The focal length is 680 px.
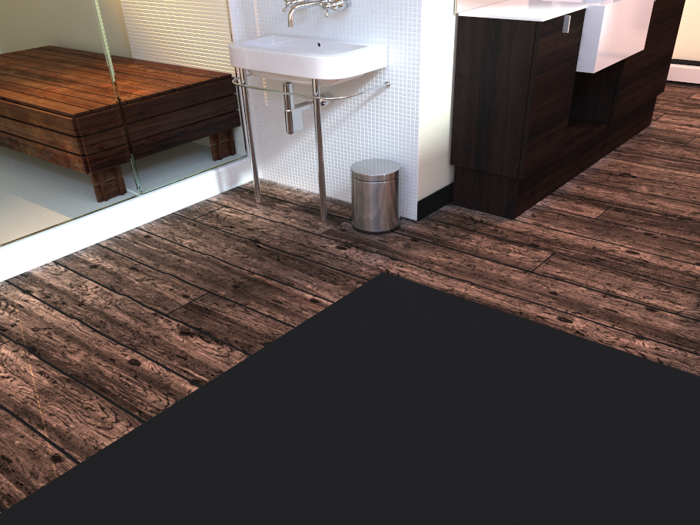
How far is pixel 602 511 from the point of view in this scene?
0.62 meters

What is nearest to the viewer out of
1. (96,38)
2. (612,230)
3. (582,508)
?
(582,508)

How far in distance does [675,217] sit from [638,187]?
37 centimetres

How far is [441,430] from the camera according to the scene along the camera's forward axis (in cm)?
72

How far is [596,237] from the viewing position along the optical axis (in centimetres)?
291

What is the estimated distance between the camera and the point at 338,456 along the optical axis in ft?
2.26

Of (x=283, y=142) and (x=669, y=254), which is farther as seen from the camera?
(x=283, y=142)

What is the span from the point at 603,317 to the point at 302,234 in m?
1.32

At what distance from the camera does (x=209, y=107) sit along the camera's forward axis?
3.33m

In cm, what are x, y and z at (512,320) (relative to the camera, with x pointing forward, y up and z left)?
(90, -8, -21)

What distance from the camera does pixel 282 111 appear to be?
11.0ft

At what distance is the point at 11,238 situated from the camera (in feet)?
8.94

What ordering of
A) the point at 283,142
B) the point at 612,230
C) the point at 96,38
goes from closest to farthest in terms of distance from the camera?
the point at 96,38, the point at 612,230, the point at 283,142

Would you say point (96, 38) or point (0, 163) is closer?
point (0, 163)

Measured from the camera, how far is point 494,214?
3.16 metres

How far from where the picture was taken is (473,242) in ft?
9.53

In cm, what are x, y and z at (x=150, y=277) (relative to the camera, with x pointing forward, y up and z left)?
(271, -6, 80)

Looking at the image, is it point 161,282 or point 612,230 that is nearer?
point 161,282

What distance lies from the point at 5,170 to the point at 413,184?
65.5 inches

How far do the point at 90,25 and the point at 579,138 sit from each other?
7.60ft

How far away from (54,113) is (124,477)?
2.40m

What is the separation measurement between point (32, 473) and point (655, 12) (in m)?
3.58

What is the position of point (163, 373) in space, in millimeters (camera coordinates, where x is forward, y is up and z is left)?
(2138, -351, 592)
